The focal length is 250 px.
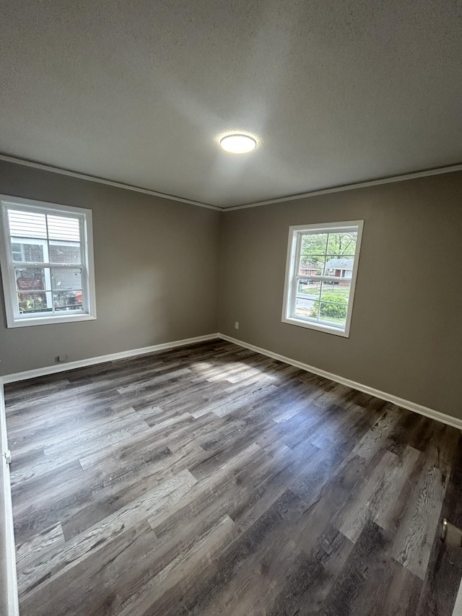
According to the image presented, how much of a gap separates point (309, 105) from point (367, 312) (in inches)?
91.5

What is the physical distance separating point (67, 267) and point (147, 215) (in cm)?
137

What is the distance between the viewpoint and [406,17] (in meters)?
1.03

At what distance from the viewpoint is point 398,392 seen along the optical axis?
288cm

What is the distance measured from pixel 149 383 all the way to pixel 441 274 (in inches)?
137

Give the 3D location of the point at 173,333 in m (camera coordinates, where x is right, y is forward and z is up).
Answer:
(-1.04, 4.49, -0.47)

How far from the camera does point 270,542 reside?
137 centimetres

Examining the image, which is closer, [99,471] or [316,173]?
[99,471]

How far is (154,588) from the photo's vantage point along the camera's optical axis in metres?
1.14

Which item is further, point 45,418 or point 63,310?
point 63,310

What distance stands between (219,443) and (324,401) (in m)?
1.41

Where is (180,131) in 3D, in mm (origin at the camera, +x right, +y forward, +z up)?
(-410, 1994, 1426)

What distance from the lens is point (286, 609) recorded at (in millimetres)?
1099

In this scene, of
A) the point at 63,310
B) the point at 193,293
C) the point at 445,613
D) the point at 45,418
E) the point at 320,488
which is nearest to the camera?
the point at 445,613

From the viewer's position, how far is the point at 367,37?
44.6 inches

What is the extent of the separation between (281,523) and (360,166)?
3117 mm

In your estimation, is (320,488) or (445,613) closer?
(445,613)

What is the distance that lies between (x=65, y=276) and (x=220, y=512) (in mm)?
3246

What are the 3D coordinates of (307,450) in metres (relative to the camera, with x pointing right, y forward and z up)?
(0.65, 2.10, -1.21)

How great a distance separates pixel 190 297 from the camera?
464cm

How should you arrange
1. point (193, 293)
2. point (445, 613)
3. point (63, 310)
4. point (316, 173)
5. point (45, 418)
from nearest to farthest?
point (445, 613)
point (45, 418)
point (316, 173)
point (63, 310)
point (193, 293)

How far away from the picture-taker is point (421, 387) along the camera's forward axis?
2.71m

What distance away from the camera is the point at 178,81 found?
4.80ft
